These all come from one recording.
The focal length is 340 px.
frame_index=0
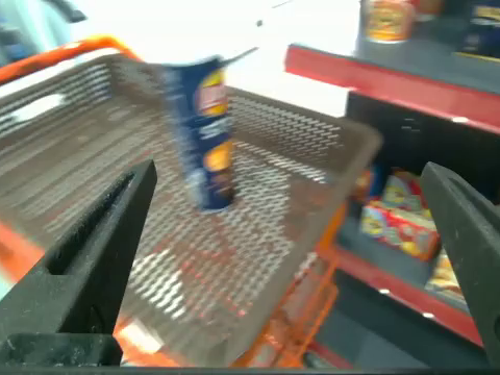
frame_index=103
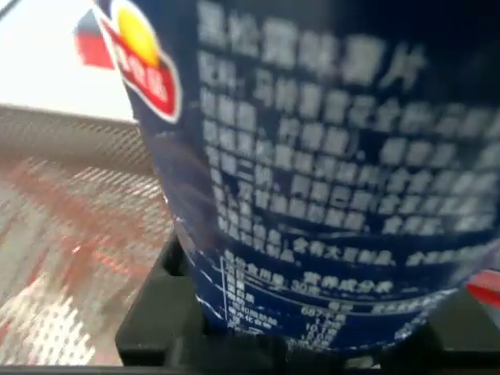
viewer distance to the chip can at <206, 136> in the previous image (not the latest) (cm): 38.1
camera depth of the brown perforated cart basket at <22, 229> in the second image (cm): 42.5
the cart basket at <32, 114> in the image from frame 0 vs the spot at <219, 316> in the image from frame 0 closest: spot at <219, 316> in the image from frame 0
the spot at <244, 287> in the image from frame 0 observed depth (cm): 39.1
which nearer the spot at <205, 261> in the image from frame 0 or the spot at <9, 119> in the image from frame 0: spot at <205, 261> in the image from frame 0
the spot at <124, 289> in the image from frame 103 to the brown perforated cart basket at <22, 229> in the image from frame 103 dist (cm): 15.2
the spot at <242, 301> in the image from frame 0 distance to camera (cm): 37.9
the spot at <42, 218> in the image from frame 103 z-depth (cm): 43.1
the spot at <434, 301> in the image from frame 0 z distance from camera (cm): 67.0
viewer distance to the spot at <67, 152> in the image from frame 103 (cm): 45.0
